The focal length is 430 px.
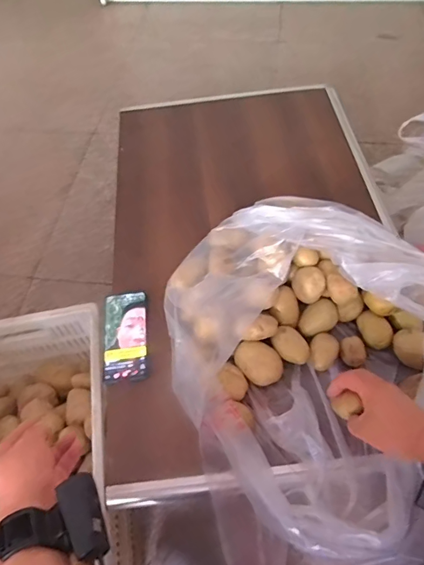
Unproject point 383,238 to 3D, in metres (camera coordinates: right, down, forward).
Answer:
(0.271, -0.070, 0.676)

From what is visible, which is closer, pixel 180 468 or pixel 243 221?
pixel 180 468

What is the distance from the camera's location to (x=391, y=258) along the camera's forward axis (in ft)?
2.144

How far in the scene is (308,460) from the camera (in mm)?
583

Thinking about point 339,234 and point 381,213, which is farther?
point 381,213

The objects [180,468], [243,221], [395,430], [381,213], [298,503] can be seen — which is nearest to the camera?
[395,430]

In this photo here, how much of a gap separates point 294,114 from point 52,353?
0.789 meters

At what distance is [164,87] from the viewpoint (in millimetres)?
1704

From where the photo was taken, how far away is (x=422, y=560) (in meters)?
0.472

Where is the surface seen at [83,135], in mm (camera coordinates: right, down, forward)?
(-449, -515, 1495)

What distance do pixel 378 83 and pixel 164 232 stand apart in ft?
4.109

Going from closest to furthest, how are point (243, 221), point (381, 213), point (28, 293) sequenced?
point (243, 221) < point (381, 213) < point (28, 293)

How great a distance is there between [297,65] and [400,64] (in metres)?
0.391

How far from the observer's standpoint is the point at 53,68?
1824mm

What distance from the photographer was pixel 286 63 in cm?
170.6

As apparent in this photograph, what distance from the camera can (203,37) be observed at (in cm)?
178.8

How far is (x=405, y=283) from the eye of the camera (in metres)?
0.604

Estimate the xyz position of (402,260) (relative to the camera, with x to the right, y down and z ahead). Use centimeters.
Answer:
(29.1, -3.3, 65.4)

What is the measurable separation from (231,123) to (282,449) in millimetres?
747

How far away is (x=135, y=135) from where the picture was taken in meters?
0.989

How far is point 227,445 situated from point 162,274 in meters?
0.335

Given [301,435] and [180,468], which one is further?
[180,468]

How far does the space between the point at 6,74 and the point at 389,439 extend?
2.017 m
